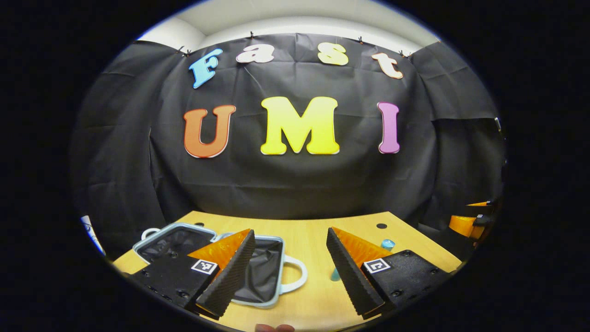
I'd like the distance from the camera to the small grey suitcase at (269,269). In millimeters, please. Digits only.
293
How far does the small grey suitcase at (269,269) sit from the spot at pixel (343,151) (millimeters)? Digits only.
575
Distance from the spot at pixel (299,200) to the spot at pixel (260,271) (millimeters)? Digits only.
407
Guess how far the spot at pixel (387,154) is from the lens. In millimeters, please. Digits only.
610
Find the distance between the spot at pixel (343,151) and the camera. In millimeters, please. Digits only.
613
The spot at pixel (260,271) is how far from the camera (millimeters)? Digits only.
285
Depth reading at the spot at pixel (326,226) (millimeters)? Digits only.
564
